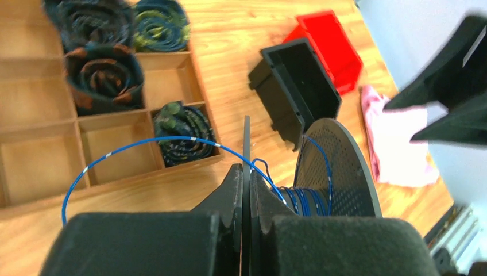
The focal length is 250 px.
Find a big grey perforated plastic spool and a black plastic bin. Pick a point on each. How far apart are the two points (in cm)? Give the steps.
Big grey perforated plastic spool: at (354, 199), depth ≈ 13.5 cm
Black plastic bin: at (308, 84), depth ≈ 50.2 cm
Offset across the image ≈ 15.9 cm
Depth offset = 50.2 - 13.5 = 36.7 cm
Distance = √(offset across the image² + depth offset²) = √(15.9² + 36.7²) = 40.0 cm
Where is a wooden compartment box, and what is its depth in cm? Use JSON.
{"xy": [53, 141], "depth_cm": 31.1}
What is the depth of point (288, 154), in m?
0.475
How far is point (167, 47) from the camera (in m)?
0.368
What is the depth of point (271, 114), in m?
0.471
